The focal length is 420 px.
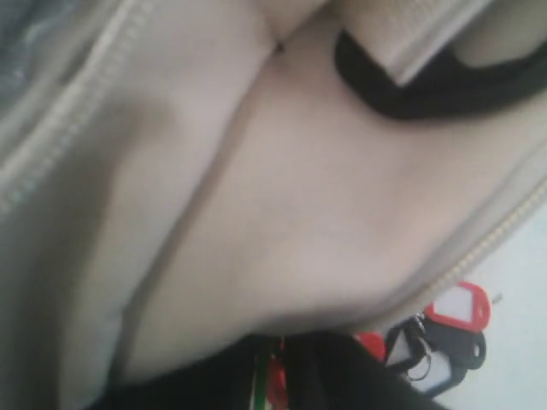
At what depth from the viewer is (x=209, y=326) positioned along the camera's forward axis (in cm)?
8.1

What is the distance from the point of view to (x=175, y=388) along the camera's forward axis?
0.204ft

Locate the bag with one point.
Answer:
[298, 213]

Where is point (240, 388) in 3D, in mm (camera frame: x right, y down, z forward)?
(-5, 30, 63)

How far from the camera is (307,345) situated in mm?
79

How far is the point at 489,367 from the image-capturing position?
0.21m

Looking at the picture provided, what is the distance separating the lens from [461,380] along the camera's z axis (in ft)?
0.65

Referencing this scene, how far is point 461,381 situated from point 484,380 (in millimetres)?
13

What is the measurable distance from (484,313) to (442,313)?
2.2cm

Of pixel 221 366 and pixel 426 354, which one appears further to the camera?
pixel 426 354

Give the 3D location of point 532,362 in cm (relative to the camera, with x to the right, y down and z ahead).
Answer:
(13.0, 8.8, 21.2)

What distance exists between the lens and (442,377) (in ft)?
0.64

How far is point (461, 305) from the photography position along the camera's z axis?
197 millimetres

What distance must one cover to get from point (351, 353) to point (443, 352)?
0.473ft

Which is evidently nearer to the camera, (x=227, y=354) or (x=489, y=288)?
(x=227, y=354)

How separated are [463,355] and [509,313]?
34 millimetres

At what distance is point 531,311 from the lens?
215mm
